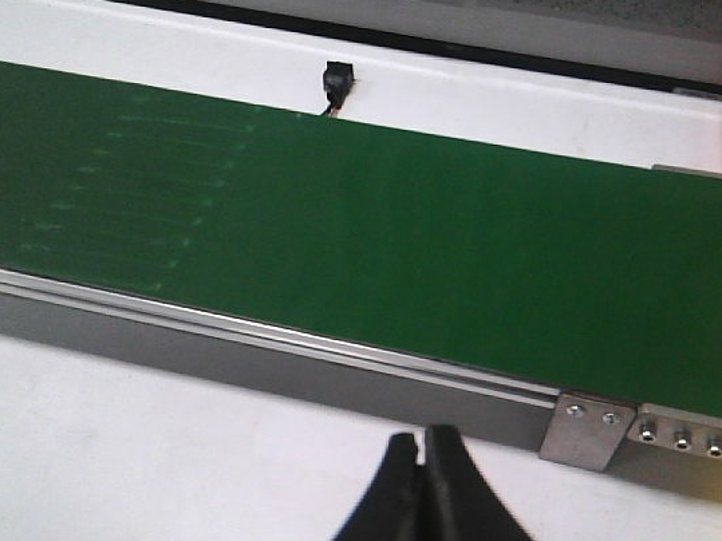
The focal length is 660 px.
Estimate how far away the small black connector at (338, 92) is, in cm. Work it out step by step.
True size ≈ 3.8 cm
Edges: (338, 62), (338, 109)
Apparent size = 109 - 62 = 47 px
Depth = focal length · true size / apparent size = 660 · 3.8 / 47 = 53.4 cm
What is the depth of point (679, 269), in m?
0.328
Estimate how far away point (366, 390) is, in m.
0.337
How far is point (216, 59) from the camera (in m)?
0.540
